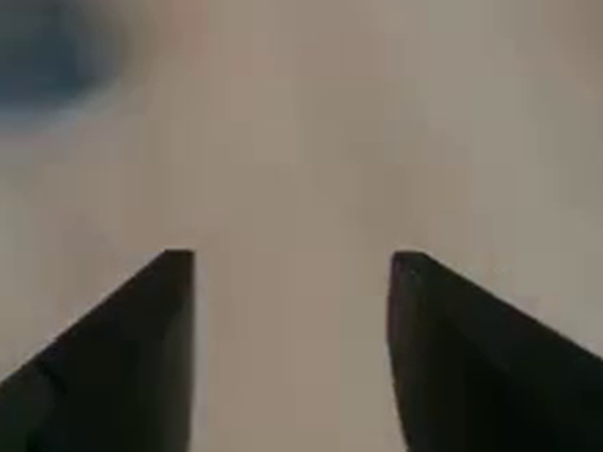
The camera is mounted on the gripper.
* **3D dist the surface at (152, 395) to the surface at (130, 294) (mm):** 20
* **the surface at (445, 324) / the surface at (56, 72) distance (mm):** 111
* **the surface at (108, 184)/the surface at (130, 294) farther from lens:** surface at (108, 184)
